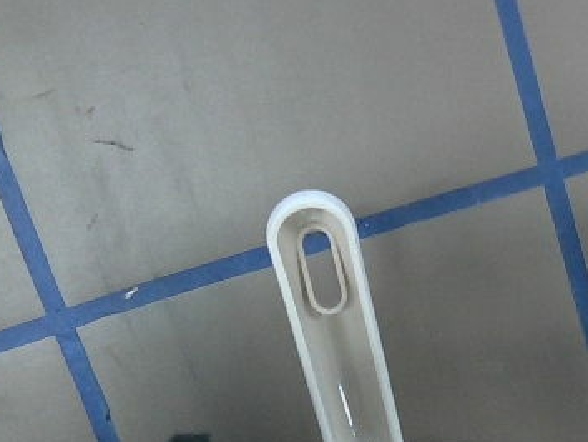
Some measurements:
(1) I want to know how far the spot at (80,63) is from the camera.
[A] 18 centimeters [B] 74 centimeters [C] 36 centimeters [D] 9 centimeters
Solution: C
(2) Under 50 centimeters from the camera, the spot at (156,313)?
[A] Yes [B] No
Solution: A
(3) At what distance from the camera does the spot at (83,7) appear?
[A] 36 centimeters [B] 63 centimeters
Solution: A
